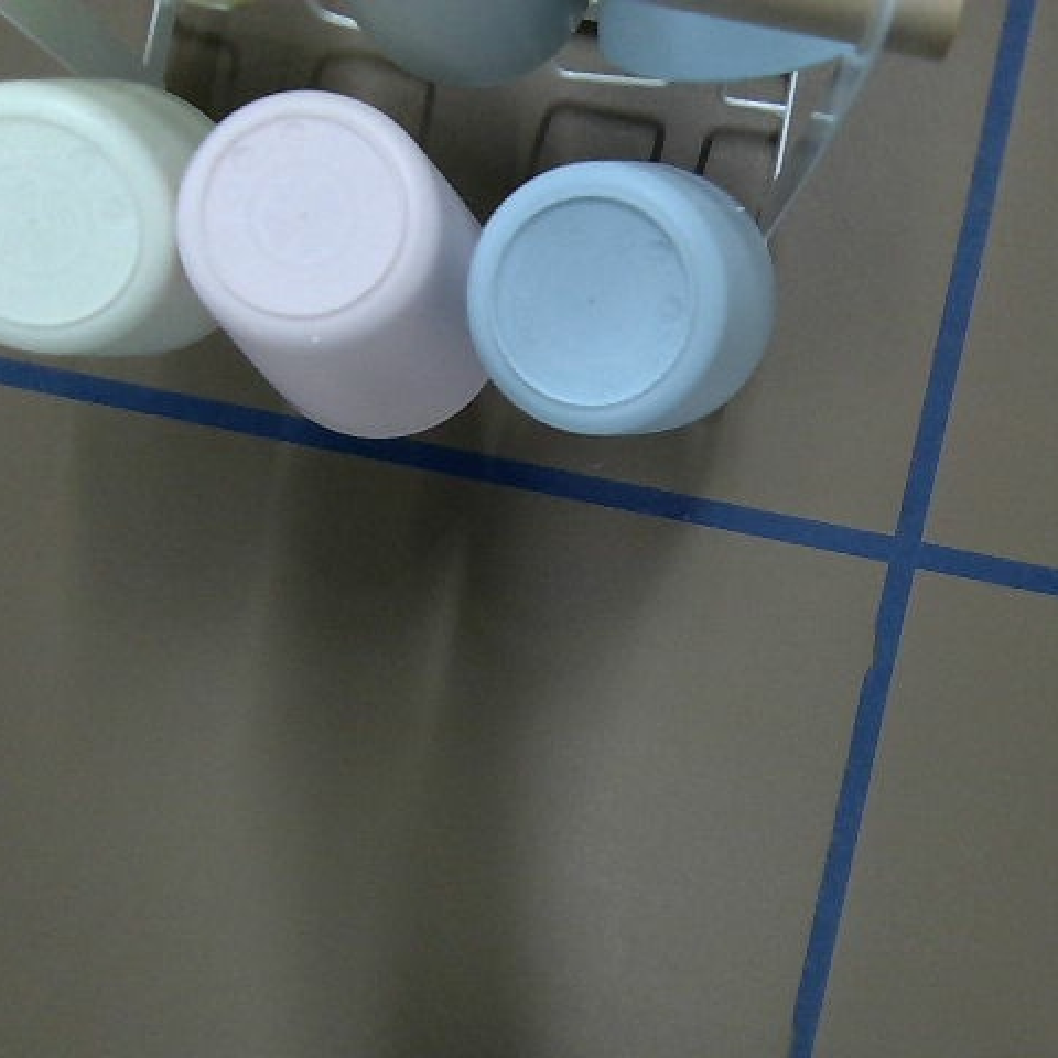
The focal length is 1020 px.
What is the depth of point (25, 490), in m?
0.379
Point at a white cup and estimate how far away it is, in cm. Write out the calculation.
Location: (36, 186)
Endpoints: (55, 80), (55, 353)
Span in pixels = 353 - 80 = 273 px
Real span ≈ 5.8 cm
Depth = focal length · real span / span in pixels = 1020 · 5.8 / 273 = 21.7 cm
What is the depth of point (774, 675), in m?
0.378
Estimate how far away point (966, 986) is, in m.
0.380
